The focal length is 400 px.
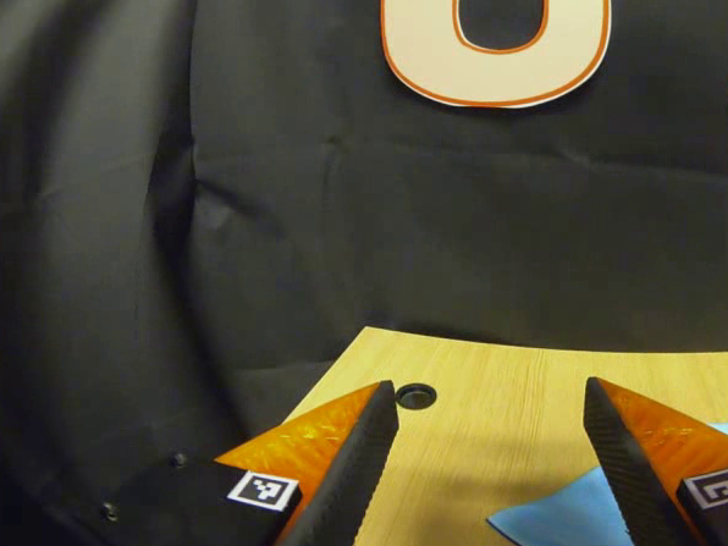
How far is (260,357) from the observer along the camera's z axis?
65.8 cm

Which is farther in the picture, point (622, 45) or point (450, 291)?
point (450, 291)

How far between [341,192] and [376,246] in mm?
103

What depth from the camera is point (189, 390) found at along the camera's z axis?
1.867 feet

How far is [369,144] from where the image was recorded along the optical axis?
50.2cm

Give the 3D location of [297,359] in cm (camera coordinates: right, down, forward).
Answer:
(-12.3, 17.1, 67.0)

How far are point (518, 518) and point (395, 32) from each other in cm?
63.2

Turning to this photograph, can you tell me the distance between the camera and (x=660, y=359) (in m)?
0.404

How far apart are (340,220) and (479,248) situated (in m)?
0.213

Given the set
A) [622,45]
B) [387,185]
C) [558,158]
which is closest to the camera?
[622,45]

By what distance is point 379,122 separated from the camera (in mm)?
480

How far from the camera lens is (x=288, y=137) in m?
0.523

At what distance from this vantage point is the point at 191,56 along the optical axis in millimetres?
456

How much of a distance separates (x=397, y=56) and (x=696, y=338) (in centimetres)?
59.8

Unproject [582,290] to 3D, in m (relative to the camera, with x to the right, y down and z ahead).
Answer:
(0.279, 0.031, 0.449)

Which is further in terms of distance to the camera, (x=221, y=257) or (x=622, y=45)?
(x=221, y=257)

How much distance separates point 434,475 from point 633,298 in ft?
1.155

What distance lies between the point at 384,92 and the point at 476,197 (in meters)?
0.199

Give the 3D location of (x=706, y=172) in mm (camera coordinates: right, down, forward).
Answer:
(350, -115, 277)

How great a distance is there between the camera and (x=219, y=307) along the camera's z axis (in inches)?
24.16

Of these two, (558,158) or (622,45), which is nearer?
(622,45)

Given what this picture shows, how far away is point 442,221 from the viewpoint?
1.644 feet

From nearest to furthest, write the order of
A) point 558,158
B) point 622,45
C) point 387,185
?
point 622,45 → point 558,158 → point 387,185
